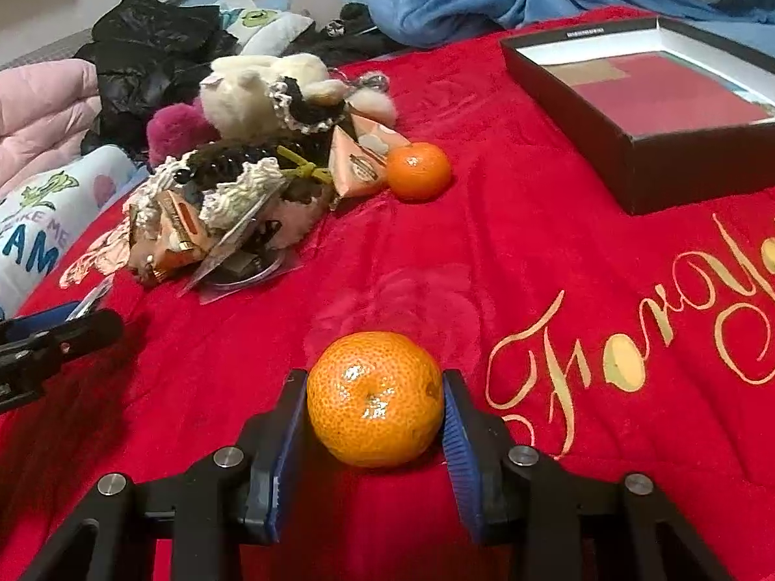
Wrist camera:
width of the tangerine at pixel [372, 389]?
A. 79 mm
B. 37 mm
B
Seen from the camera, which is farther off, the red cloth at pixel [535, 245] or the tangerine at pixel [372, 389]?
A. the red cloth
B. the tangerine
A
